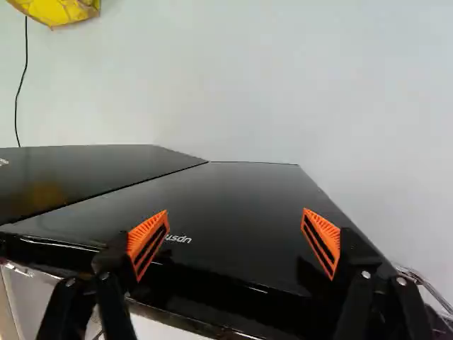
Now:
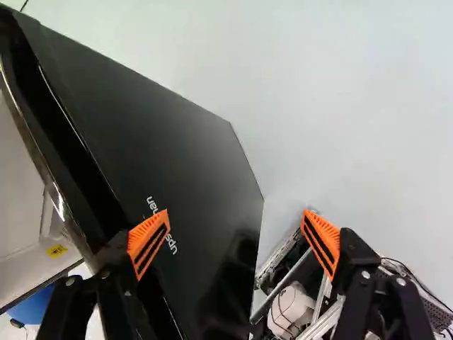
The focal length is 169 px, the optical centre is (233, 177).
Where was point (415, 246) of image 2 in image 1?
[421, 250]
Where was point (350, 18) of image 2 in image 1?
[304, 47]
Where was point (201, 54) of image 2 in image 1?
[177, 107]
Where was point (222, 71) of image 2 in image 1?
[199, 118]
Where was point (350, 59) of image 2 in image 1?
[312, 85]
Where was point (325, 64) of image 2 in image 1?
[289, 95]
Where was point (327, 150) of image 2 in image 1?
[310, 172]
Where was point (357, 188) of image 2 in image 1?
[348, 204]
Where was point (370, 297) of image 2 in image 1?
on the gripper
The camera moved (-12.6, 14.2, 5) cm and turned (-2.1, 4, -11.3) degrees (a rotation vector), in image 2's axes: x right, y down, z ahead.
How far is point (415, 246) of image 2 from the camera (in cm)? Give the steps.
Match in image 1: (421, 250)
Lens distortion: too large to triangulate
Estimated depth: about 77.0 cm
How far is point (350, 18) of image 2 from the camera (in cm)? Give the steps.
Match in image 1: (304, 47)
Lens distortion: too large to triangulate
Estimated depth: about 68.7 cm
